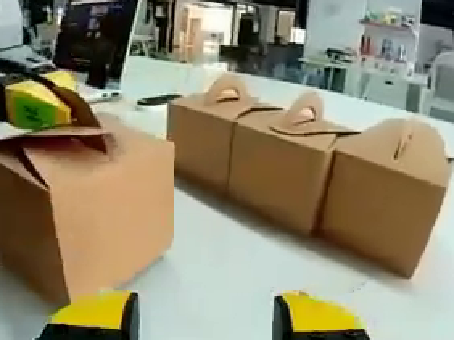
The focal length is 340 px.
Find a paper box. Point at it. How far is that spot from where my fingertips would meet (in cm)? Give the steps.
Where the fingertips would meet: at (233, 276), depth ≈ 12.8 cm
Paper box: at (202, 120), depth ≈ 34.4 cm
Ahead = object depth − fingertip depth = 34.4 − 12.8 = 21.6 cm
Right of the fingertips ≈ -1.4 cm
Down from the fingertips ≈ -7.4 cm
Distance = √(ahead² + right² + down²) = √(21.6² + (-1.4)² + (-7.4)²) = 22.9 cm
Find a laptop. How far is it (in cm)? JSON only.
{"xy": [97, 26], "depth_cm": 78.1}
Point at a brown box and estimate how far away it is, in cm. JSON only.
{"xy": [390, 168], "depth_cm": 22.5}
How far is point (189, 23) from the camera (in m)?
5.135
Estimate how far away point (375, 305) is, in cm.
19.8
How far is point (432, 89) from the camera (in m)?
2.244
